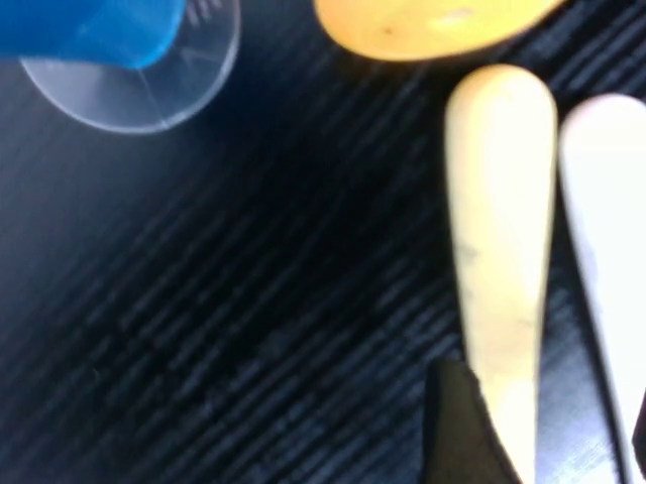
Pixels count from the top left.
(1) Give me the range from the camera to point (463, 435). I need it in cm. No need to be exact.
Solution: 8 cm
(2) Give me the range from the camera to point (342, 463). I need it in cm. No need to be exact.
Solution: 15 cm
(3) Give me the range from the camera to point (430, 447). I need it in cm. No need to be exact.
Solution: 8 cm
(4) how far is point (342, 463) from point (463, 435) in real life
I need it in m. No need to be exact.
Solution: 0.07 m
